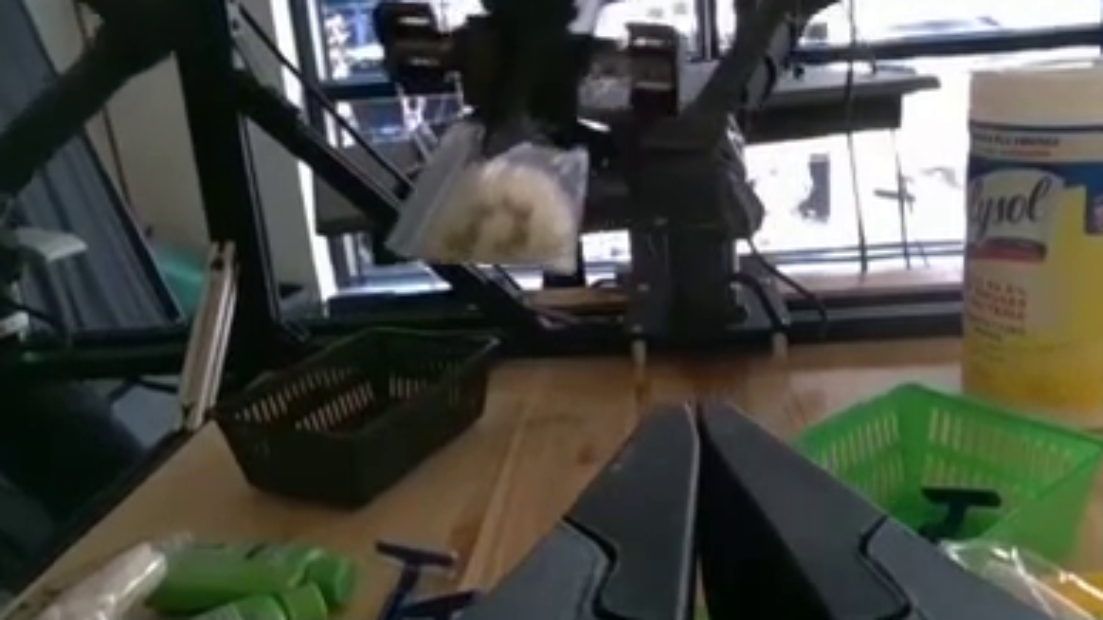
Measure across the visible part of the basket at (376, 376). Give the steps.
Physical span ≈ 16.9 cm
Edge pixels: (246, 474), (493, 351)
Span in the image = √((493 - 246)² + (474 - 351)²) = 276 px
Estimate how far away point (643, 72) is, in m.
0.53
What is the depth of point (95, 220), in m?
3.03
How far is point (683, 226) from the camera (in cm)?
69.5
